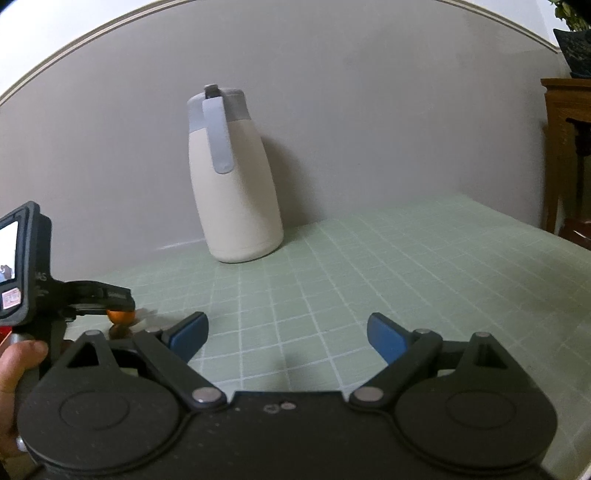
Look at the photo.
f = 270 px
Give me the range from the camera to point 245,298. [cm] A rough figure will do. Around 33cm.
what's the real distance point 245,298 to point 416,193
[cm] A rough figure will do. Straight line: 45cm.
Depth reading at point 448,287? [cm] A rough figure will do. 26cm, roughly.
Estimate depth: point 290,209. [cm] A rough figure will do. Close to 54cm.
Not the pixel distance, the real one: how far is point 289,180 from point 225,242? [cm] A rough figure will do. Looks like 19cm.
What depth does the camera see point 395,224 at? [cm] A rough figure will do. It's 45cm away.
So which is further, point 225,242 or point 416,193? Point 416,193, by depth.
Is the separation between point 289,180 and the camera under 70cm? yes
